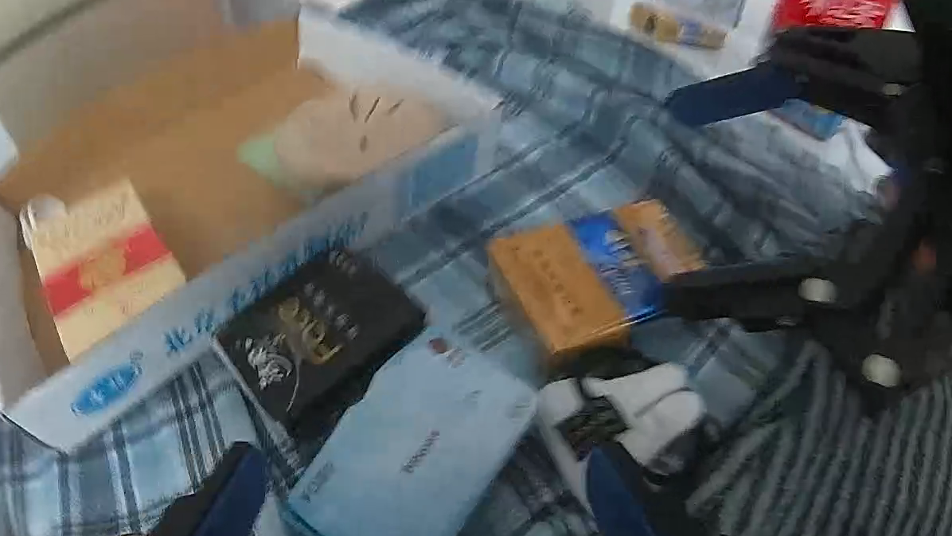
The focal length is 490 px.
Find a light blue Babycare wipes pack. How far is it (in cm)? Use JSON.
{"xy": [411, 459], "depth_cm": 12.9}
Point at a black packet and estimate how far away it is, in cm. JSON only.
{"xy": [309, 344], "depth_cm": 16.0}
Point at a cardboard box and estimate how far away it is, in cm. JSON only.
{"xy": [168, 132], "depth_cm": 26.7}
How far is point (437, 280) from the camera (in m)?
0.20
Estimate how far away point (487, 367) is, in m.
0.15
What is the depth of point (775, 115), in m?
0.30
